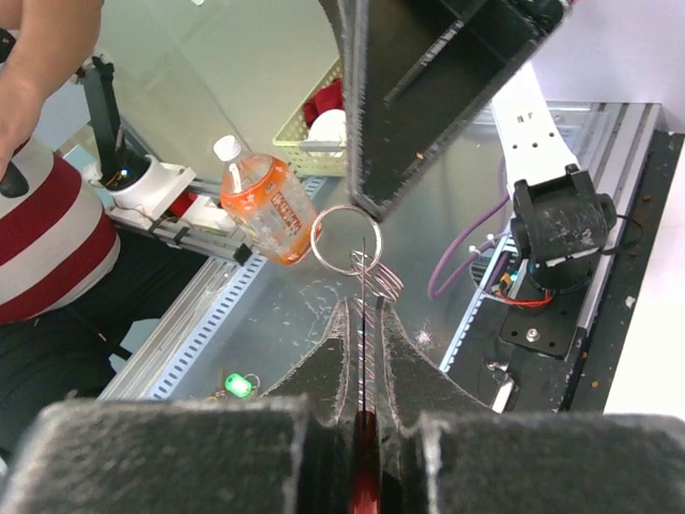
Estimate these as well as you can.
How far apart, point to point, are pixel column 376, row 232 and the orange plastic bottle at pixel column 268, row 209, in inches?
Around 5.9 inches, point to point.
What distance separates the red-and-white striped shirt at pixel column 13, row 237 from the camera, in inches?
Looks like 30.8 inches.
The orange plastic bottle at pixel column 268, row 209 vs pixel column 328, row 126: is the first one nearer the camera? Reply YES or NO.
YES
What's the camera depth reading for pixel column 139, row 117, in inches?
Roughly 71.1 inches from the viewpoint.
